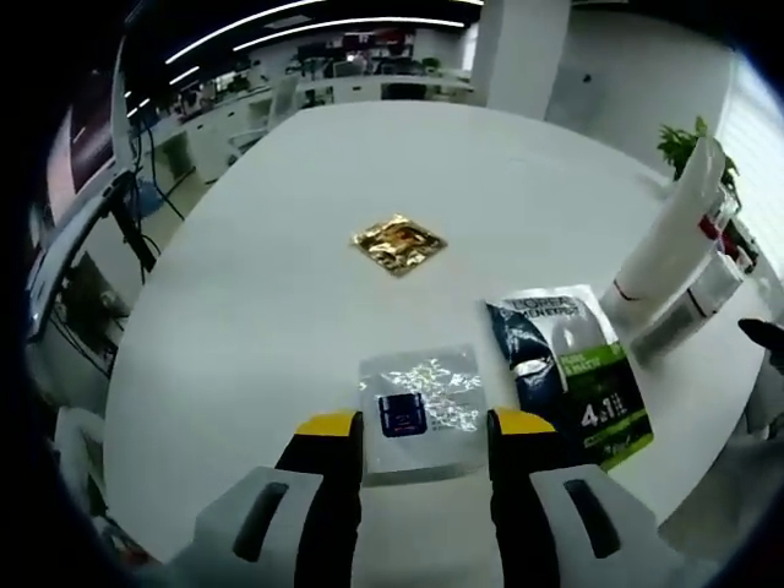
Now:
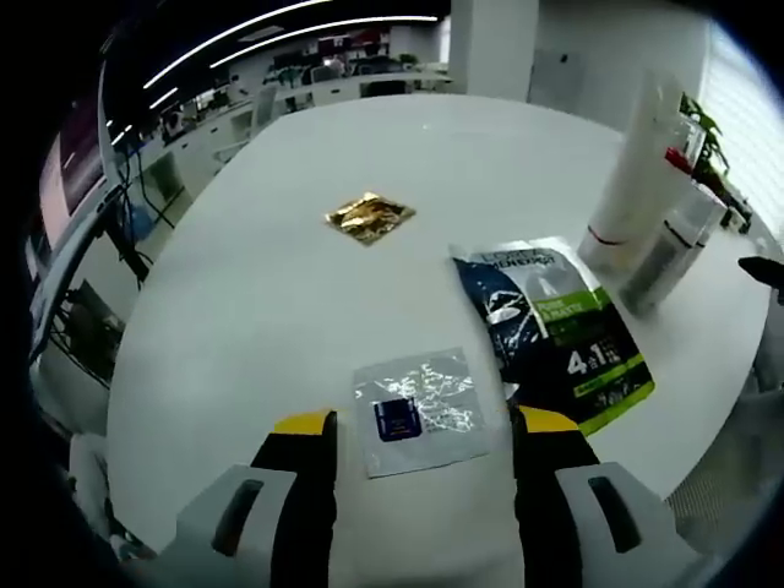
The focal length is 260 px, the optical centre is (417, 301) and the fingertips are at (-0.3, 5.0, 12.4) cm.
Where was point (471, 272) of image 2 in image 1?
[502, 320]
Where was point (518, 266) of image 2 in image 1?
[546, 316]
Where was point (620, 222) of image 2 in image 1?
[645, 281]
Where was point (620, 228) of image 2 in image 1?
[644, 287]
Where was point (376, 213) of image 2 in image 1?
[406, 241]
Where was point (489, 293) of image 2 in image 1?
[517, 341]
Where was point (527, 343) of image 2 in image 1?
[548, 394]
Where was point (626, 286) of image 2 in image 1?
[640, 340]
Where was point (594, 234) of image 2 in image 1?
[619, 290]
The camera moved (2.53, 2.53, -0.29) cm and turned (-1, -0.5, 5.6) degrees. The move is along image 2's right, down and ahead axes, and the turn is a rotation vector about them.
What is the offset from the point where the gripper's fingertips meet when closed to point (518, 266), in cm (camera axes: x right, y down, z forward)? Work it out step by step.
Same point in image 1: (546, 316)
Lens distortion: too large to triangulate
Depth by eye ≈ 18.8 cm
Right of the camera ≈ 7.8 cm
Down from the camera ≈ -2.7 cm
From the fingertips = (right, down, depth) - fingertips = (7.8, -2.7, 18.8) - (-0.3, 5.0, 12.4) = (8.1, -7.7, 6.4) cm
Between the fingers? no
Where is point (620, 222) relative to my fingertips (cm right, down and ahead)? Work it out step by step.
Same point in image 1: (645, 281)
Lens distortion: too large to triangulate
Depth by eye ≈ 15.0 cm
Right of the camera ≈ 15.9 cm
Down from the camera ≈ -6.2 cm
From the fingertips = (right, down, depth) - fingertips = (15.9, -6.2, 15.0) - (-0.3, 5.0, 12.4) = (16.2, -11.2, 2.6) cm
Between the fingers? no
